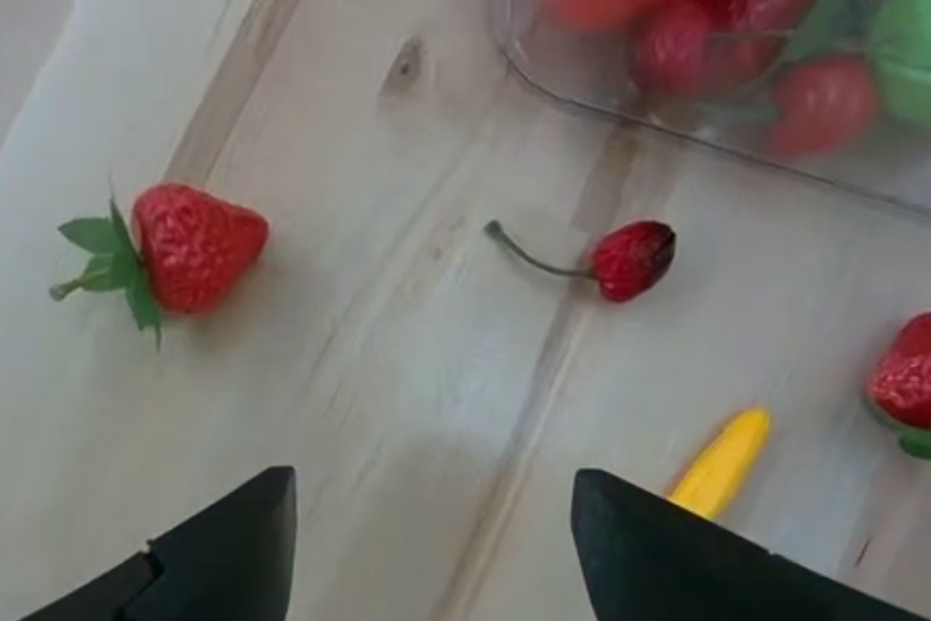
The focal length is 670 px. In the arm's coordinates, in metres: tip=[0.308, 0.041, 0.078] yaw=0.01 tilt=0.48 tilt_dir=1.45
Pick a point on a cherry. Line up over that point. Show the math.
Cherry: at (629, 257)
Where the gripper would land: (396, 484)
Gap right in the image ≈ 0.060 m
Gap up in the image ≈ 0.058 m
Image right, in the arm's axes = (cos(yaw), sin(yaw)) = (cos(0.01), sin(0.01)) = (1.000, 0.010)
Image up, in the arm's axes = (-sin(yaw), cos(yaw)) = (-0.010, 1.000)
Move = gap right · image right + gap up · image up = 0.060 · (1.000, 0.010) + 0.058 · (-0.010, 1.000) = (0.059, 0.059) m
New position = tip + move = (0.308, 0.041) + (0.059, 0.059) = (0.367, 0.100) m
Distance to move = √(0.059² + 0.059²) = 0.083 m
Lined up already (within 0.02 m)? 0.083 ≥ 0.02, so no
